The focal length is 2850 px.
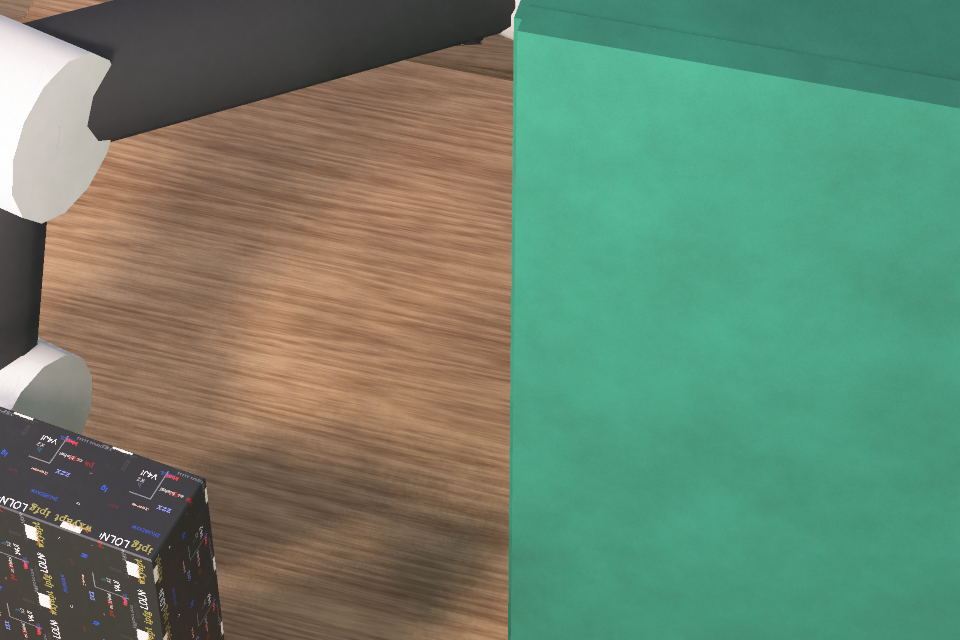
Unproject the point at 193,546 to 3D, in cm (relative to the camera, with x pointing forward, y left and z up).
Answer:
(144.4, 14.5, -11.5)

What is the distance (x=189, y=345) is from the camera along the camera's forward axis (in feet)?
6.21

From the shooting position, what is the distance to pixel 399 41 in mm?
1599

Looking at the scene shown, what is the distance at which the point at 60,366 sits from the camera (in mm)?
1587

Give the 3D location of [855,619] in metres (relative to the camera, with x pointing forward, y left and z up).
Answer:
(1.420, -0.187, -0.149)

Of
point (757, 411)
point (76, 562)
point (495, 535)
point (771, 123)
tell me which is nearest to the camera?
point (771, 123)

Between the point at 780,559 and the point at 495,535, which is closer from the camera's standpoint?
the point at 780,559

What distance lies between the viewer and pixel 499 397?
186.3 centimetres

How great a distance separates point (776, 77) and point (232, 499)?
730 millimetres

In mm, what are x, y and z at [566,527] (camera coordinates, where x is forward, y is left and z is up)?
(1425, -43, -104)

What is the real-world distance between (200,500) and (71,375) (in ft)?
0.66

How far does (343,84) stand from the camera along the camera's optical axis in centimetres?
206.1

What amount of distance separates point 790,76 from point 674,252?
0.12 meters

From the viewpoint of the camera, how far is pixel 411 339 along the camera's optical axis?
1897mm

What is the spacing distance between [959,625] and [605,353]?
23.7cm

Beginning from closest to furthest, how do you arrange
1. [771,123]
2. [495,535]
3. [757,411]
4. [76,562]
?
[771,123]
[757,411]
[76,562]
[495,535]

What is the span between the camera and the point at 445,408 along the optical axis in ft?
6.09

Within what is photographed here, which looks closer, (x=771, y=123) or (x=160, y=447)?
(x=771, y=123)

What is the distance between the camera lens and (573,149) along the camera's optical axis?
1228mm

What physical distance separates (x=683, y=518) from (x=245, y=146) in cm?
71.2

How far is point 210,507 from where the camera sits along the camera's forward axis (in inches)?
70.99

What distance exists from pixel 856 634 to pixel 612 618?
0.13 metres

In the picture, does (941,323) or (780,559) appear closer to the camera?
(941,323)
